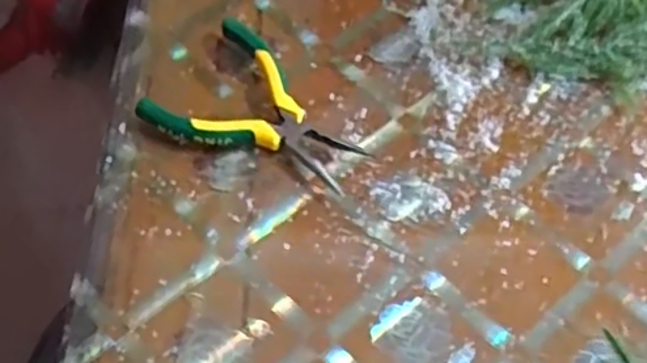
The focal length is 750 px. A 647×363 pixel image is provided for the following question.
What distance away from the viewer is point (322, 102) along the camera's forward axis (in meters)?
0.53

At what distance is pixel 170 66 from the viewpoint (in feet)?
1.75

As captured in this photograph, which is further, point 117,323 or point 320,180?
point 320,180

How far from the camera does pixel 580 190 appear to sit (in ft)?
1.71

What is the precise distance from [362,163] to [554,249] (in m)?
0.14

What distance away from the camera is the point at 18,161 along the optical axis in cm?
113.5

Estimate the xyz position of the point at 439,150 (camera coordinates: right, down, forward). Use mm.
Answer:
(80, -22, 523)

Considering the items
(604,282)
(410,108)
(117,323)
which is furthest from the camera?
(410,108)

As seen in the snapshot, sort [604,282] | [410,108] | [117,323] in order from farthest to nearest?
[410,108] > [604,282] > [117,323]

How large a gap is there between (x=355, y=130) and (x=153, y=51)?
6.19 inches

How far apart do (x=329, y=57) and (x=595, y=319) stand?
25.8 cm

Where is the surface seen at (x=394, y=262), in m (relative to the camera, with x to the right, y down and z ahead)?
(0.045, 0.052, 0.476)

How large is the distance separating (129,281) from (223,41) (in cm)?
19.9

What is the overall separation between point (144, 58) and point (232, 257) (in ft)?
0.55

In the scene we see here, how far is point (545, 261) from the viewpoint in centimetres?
48.7

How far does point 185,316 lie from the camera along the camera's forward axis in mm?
447

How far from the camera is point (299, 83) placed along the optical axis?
537mm

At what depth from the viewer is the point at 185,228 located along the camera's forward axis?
0.47 meters

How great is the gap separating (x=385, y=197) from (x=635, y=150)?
189 millimetres

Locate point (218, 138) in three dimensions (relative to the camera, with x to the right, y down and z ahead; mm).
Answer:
(-70, -29, 493)

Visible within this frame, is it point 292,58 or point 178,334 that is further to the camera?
point 292,58

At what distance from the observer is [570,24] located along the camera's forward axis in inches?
21.92

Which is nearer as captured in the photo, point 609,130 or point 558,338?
point 558,338
